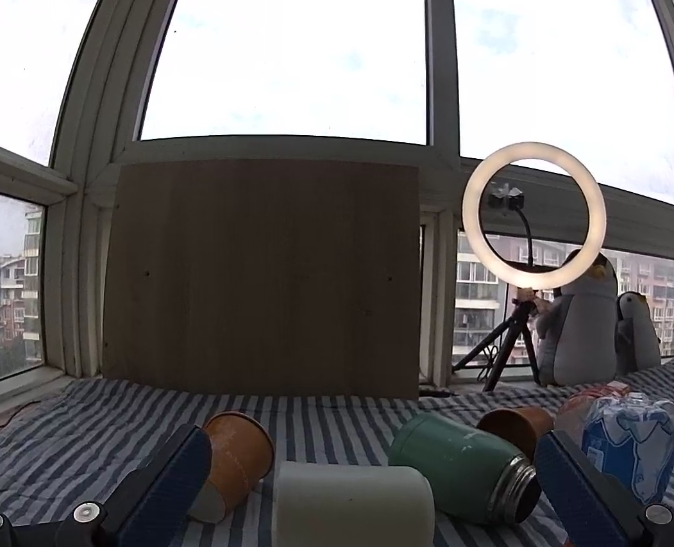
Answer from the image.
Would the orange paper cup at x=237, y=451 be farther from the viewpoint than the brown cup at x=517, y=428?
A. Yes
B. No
B. No
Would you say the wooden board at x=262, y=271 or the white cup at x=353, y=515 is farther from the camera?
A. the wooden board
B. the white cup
A. the wooden board
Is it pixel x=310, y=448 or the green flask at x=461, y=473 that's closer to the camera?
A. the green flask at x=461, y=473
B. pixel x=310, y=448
A. the green flask at x=461, y=473
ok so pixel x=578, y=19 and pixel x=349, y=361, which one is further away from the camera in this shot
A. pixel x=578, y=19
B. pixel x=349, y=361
A. pixel x=578, y=19
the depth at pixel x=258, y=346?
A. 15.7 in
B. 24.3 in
B. 24.3 in
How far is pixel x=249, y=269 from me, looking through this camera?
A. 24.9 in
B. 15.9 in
A. 24.9 in
